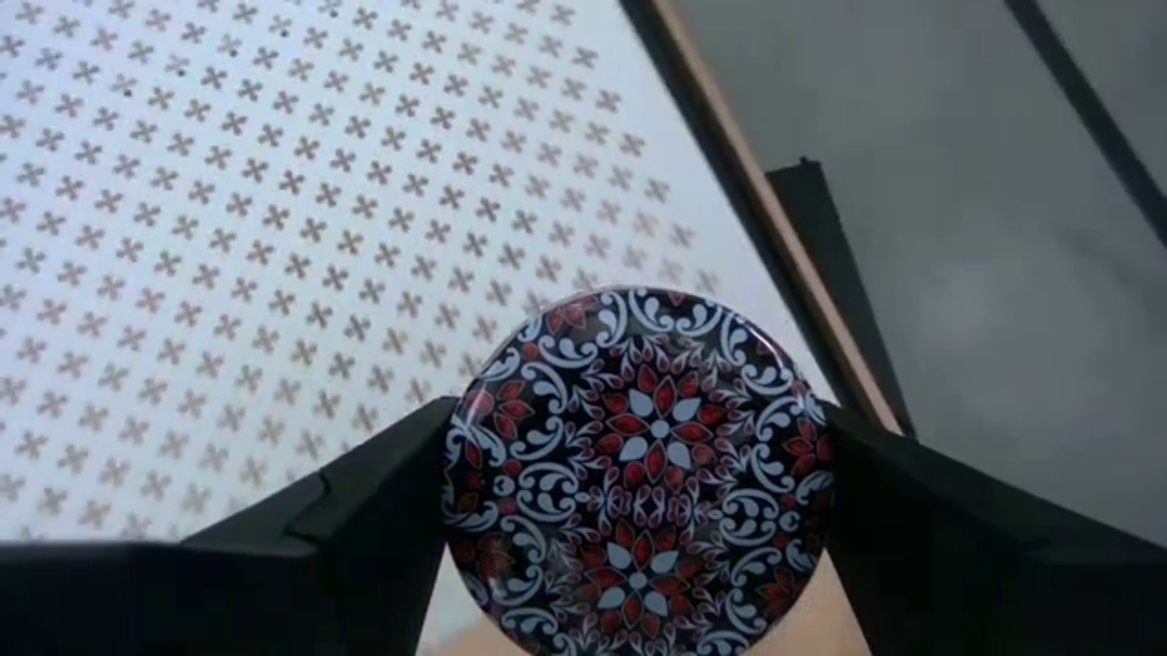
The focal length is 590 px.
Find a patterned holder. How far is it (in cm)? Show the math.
Location: (639, 463)
Edges: (444, 471), (832, 471)
Apparent size = 832 − 444 = 388 px
Real size ≈ 5.9 cm
Depth = focal length × real size ÷ apparent size = 590 × 5.9 ÷ 388 = 9.0 cm
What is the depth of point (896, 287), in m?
1.11
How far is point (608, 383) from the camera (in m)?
0.09
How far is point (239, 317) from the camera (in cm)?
16.4
